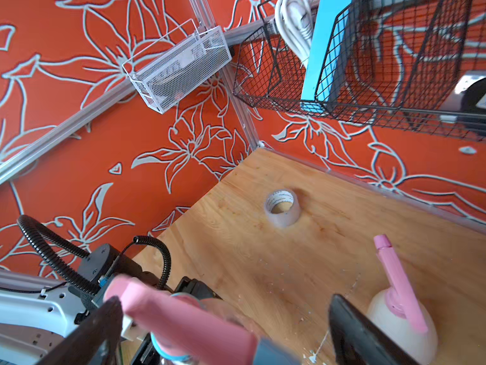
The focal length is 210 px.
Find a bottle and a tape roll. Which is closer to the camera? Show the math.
Bottle: pixel (403, 331), depth ≈ 26.2 cm
Tape roll: pixel (282, 217), depth ≈ 55.4 cm
Comparison: 26.2 < 55.4
Answer: bottle
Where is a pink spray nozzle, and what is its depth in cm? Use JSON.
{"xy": [406, 302], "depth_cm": 22.4}
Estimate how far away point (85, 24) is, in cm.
54.0
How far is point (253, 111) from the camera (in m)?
0.81
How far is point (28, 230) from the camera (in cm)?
21.2
